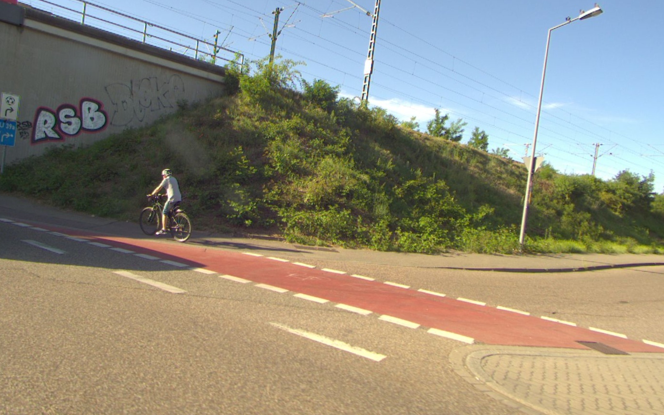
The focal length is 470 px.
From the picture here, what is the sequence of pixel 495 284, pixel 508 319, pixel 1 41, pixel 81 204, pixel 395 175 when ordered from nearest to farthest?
pixel 508 319
pixel 495 284
pixel 81 204
pixel 1 41
pixel 395 175

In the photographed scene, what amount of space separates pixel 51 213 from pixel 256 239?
18.9ft

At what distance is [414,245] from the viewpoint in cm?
1491

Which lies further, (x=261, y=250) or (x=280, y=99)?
(x=280, y=99)

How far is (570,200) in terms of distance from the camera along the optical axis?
37543mm

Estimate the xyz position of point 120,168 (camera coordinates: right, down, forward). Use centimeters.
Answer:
(-723, -128, 1561)

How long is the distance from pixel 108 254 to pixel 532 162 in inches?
626

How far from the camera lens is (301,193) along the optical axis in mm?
16338

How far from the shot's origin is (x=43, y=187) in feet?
48.5

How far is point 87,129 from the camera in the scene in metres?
19.3

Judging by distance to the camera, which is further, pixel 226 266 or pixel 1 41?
pixel 1 41

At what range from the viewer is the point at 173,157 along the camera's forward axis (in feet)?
53.3

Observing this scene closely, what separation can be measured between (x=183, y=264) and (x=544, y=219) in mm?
27946

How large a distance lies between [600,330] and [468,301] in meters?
2.01

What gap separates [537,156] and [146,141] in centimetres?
1511

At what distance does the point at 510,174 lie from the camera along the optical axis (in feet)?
122

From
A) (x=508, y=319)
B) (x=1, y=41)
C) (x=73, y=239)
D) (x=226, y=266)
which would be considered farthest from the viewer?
(x=1, y=41)

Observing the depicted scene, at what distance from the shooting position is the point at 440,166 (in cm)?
2832

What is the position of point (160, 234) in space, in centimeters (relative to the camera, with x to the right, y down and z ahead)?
(-438, 67, 1175)

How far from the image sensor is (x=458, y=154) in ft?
108

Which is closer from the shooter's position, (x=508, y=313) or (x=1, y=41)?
(x=508, y=313)

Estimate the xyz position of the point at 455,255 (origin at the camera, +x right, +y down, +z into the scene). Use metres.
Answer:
(3.78, 1.43, 15.03)

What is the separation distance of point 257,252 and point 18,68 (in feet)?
44.6
